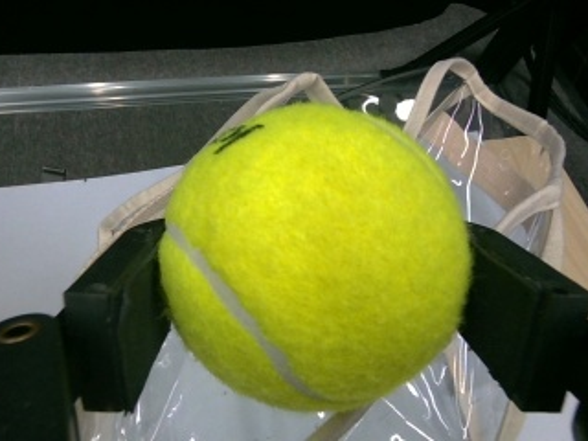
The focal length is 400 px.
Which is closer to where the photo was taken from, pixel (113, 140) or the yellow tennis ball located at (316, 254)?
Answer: The yellow tennis ball located at (316, 254)
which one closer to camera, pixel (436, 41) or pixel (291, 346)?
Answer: Pixel (291, 346)
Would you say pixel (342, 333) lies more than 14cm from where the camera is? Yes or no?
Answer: No
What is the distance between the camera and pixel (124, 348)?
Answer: 6.7cm
